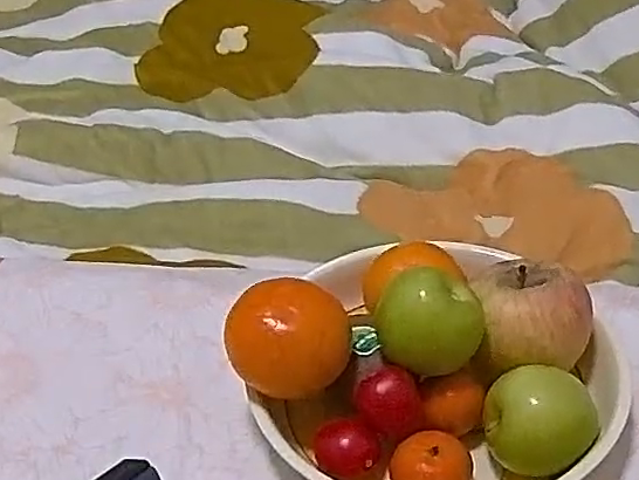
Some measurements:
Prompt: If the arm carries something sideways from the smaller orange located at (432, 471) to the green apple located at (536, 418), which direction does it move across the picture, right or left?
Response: right

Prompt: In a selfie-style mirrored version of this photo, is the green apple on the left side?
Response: yes

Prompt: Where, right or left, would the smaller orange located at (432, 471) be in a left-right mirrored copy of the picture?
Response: left

